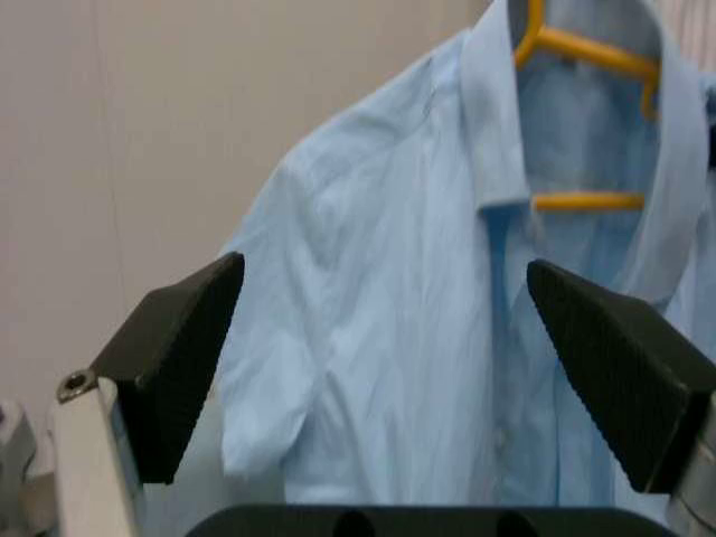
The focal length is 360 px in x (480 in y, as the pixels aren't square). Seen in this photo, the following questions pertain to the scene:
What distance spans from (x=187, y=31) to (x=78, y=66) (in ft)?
0.544

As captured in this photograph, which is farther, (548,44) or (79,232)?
(79,232)

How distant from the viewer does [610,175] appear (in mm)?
262

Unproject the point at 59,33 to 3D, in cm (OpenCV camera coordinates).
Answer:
(-44.2, -26.7, 53.9)

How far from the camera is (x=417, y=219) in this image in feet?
0.852

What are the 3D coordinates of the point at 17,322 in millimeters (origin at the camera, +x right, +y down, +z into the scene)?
(-512, 58, 546)

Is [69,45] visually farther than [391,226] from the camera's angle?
Yes

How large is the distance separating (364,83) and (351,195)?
542 mm

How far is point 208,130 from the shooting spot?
0.640 m

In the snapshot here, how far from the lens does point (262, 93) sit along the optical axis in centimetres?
67.1

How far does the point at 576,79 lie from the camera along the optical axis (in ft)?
0.829

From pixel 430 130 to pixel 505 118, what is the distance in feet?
0.170

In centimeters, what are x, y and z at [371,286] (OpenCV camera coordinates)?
(1.2, 0.9, 26.7)

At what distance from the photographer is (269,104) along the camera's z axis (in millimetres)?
678

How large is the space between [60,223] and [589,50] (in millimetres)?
693

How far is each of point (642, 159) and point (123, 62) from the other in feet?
2.242

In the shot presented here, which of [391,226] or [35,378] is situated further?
[35,378]

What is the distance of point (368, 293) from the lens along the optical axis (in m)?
0.267

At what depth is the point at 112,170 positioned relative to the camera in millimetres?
583

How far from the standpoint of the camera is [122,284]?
23.78 inches

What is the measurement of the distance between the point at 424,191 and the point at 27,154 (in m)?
0.612
